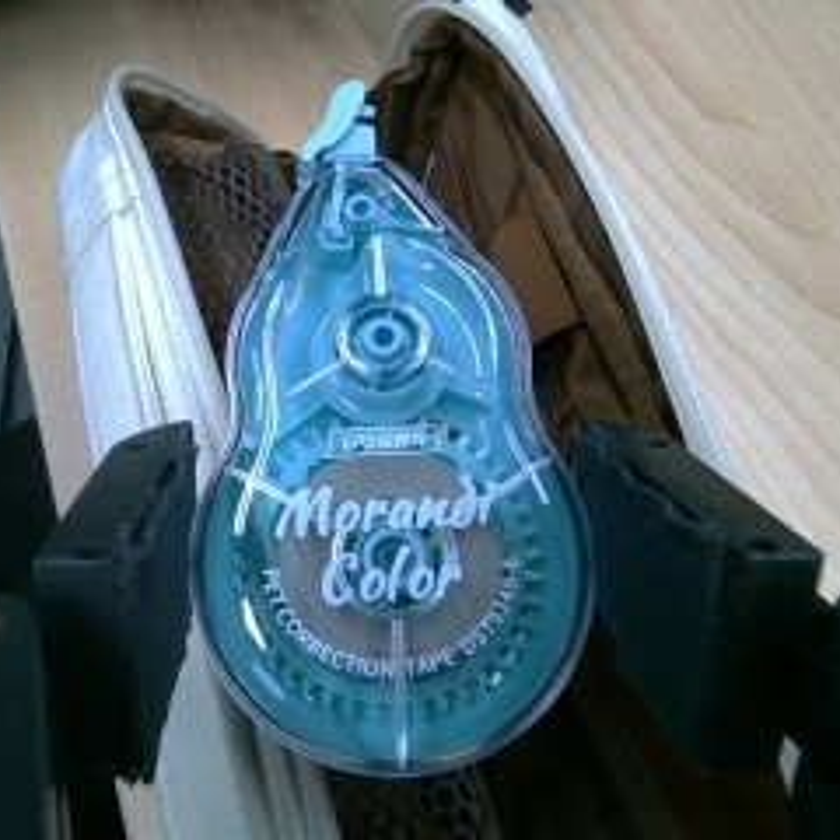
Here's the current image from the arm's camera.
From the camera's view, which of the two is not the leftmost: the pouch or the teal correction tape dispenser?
the teal correction tape dispenser
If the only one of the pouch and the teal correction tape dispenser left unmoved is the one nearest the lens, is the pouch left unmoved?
no
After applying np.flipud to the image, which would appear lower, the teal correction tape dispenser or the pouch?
the pouch
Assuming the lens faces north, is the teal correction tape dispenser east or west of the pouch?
east
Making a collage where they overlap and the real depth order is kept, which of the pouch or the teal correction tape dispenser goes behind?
the pouch
